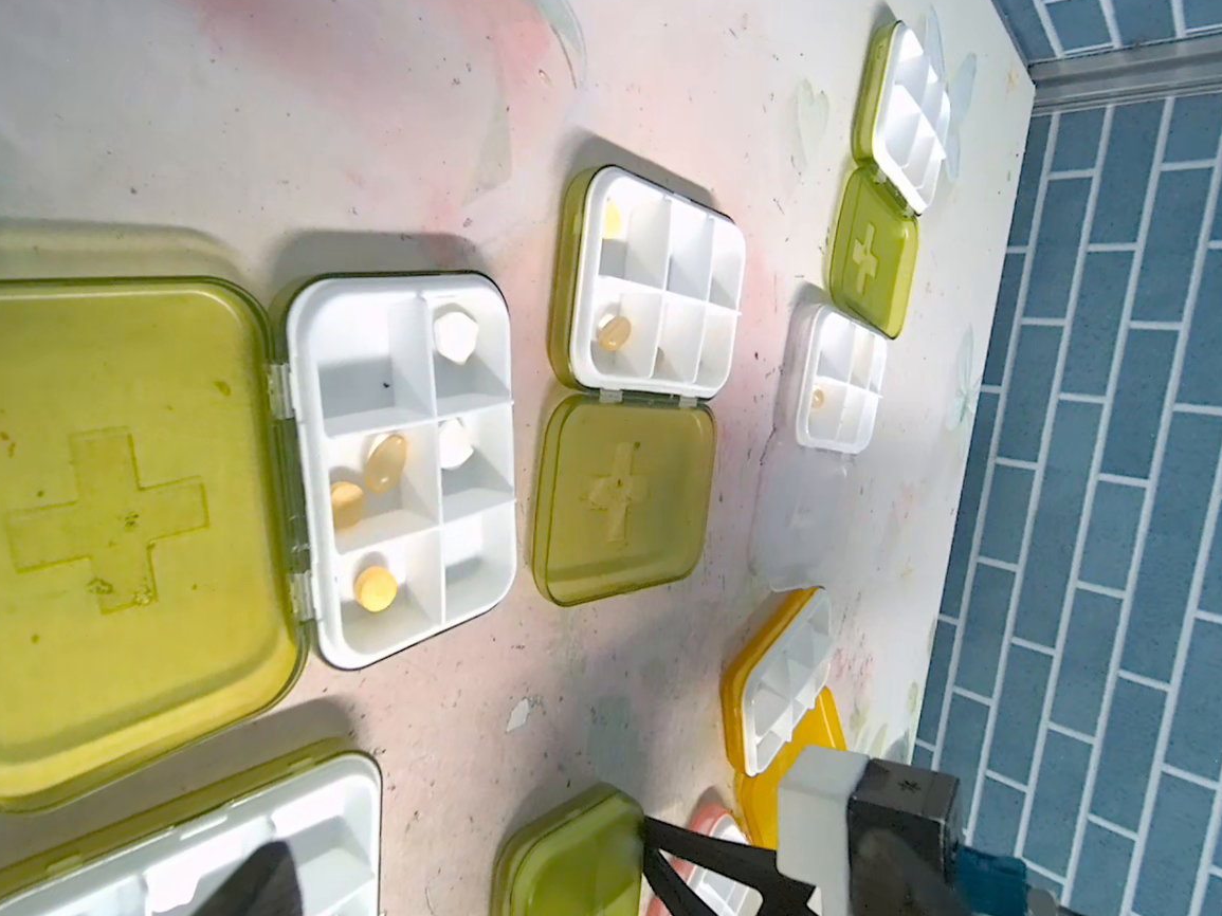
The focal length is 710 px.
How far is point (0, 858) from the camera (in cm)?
14.8
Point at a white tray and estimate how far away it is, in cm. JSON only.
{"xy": [377, 384], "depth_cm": 17.7}
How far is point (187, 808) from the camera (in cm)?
17.1
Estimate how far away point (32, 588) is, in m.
0.143
